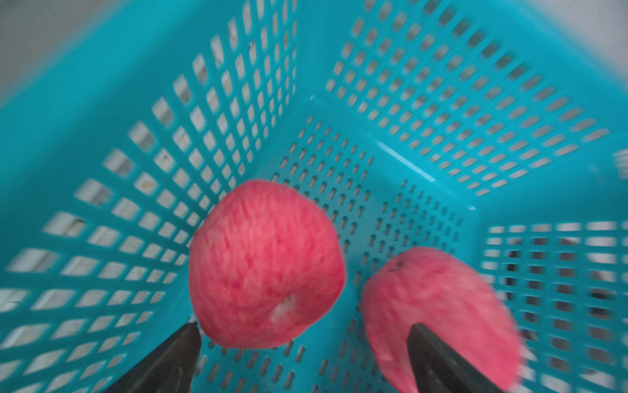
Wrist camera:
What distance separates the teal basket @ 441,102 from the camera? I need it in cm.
The teal basket @ 441,102 sits about 15.2cm away.
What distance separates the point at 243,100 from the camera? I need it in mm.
Maybe 113mm.
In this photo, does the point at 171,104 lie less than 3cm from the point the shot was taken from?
no
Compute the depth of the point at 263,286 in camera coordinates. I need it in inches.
The depth is 3.2in.
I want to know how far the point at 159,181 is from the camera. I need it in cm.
The camera is 8.6cm from the point at 159,181.
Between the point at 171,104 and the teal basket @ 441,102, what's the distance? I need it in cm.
It's about 16.4cm.
